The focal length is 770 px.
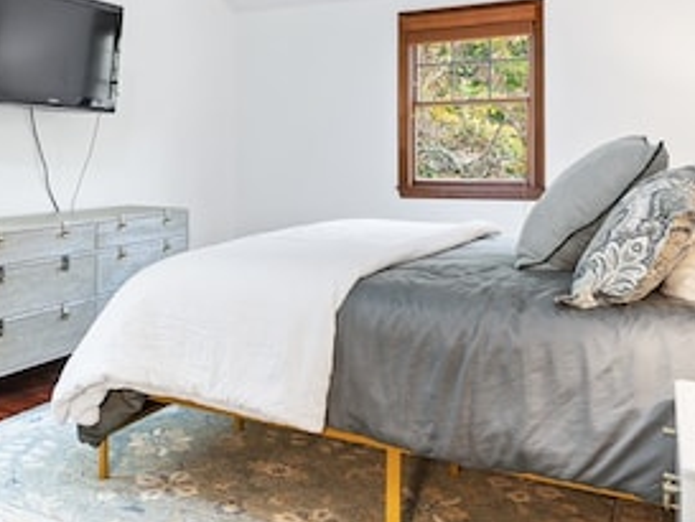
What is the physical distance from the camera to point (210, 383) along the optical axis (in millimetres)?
2182

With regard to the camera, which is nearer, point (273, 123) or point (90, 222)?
point (90, 222)

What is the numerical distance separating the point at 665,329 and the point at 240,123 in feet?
13.3

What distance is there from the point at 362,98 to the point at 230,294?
3.11 m

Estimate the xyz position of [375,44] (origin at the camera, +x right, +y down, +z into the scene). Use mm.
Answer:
(174, -1418, 4974)

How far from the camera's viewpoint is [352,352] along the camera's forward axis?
2098mm

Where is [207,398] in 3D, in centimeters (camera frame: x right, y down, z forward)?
(-40, 38, 219)

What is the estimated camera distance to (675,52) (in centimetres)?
429

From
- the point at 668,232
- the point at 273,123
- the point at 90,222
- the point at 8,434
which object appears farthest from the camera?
the point at 273,123

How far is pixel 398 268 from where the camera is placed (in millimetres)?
2435

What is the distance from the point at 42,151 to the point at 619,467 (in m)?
3.02

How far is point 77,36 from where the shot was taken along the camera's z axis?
3.64 metres

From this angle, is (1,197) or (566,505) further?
(1,197)

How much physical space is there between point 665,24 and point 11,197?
11.6ft

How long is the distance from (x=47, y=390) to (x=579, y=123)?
10.4ft

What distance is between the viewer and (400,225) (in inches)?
133

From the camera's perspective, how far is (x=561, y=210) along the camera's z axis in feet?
7.70

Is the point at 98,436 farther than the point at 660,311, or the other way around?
the point at 98,436

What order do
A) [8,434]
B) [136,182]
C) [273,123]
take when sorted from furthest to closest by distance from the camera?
1. [273,123]
2. [136,182]
3. [8,434]

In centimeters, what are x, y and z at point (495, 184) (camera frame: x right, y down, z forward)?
(86, -48, 481)

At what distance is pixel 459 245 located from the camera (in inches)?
118

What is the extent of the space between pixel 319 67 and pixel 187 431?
2989mm

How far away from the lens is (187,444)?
280cm
